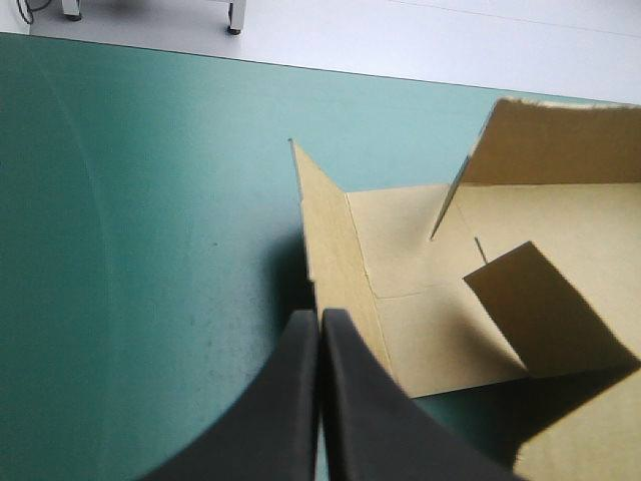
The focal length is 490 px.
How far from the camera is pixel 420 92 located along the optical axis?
0.602 m

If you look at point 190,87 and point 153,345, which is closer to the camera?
point 153,345

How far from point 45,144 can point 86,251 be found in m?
0.116

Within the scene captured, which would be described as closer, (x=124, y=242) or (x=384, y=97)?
(x=124, y=242)

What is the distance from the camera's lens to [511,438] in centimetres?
36.1

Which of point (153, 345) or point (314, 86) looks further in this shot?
point (314, 86)

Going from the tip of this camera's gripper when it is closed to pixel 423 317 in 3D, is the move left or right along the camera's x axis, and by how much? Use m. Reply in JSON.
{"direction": "right", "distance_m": 0.083}

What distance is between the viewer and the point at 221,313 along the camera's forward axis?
367 millimetres

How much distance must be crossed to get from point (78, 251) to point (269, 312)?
5.86 inches

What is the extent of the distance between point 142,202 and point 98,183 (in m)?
0.040

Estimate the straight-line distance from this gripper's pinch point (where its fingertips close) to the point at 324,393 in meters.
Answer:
0.019

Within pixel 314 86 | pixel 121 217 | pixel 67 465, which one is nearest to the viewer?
pixel 67 465

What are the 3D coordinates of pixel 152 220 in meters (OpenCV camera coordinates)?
(-0.132, 0.004, 0.401)

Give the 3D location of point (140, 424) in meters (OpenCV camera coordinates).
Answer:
(-0.109, 0.129, 0.310)

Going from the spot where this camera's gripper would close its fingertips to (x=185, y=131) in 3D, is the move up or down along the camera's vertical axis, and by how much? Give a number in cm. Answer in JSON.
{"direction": "up", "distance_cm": 11.1}

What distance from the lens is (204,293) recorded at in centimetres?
37.4

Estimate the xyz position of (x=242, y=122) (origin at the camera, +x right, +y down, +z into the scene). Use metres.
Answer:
(-0.074, -0.093, 0.497)

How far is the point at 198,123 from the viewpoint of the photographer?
48.2 centimetres

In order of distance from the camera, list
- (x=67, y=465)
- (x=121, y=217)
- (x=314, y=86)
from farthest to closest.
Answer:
1. (x=314, y=86)
2. (x=121, y=217)
3. (x=67, y=465)

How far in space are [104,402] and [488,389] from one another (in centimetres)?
27.0

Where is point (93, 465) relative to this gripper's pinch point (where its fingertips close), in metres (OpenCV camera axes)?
(-0.131, 0.114, 0.171)

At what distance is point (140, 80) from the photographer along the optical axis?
499mm

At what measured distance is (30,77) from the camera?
18.32 inches

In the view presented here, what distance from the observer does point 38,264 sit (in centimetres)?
35.8

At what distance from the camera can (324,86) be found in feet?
1.851

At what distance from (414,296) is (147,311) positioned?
20.6 cm

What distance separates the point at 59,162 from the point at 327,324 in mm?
382
